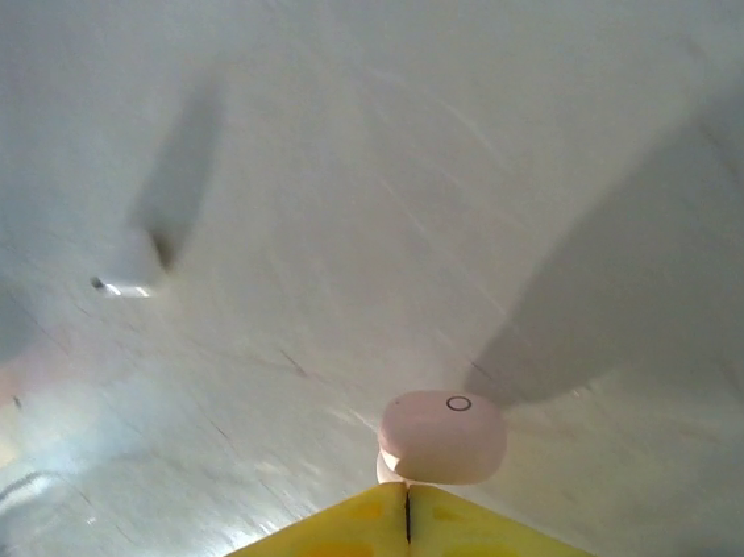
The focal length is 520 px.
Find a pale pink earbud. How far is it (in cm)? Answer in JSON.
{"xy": [445, 437], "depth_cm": 9.4}
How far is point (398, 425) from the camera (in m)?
0.099
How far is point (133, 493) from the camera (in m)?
0.182
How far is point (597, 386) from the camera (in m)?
0.082
